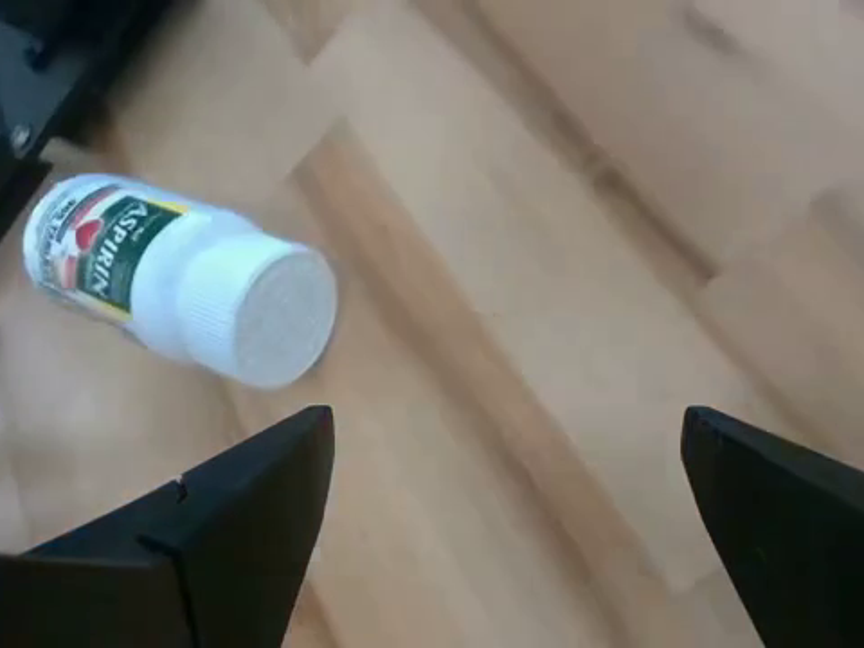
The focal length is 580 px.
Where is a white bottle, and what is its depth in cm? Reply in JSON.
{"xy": [218, 290], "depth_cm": 16.4}
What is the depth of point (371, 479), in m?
0.175
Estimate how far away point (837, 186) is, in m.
0.128
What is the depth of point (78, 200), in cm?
19.0
